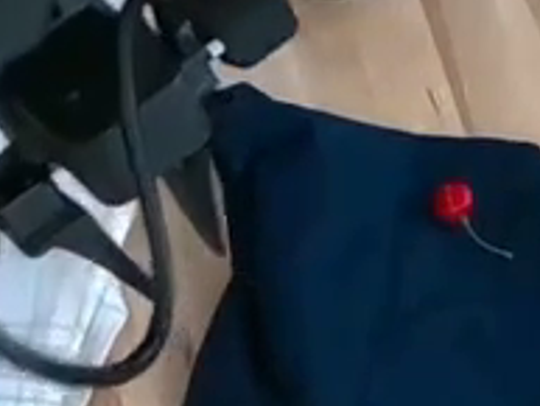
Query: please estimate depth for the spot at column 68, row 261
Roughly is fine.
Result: About 0.49 metres.
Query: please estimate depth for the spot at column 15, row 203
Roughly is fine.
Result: About 0.35 metres.
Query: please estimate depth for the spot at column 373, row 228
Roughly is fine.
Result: About 0.50 metres.
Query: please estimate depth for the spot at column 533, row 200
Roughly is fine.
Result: About 0.49 metres.
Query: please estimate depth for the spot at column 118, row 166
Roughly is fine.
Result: About 0.31 metres.
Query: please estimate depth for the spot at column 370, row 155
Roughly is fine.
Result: About 0.51 metres.
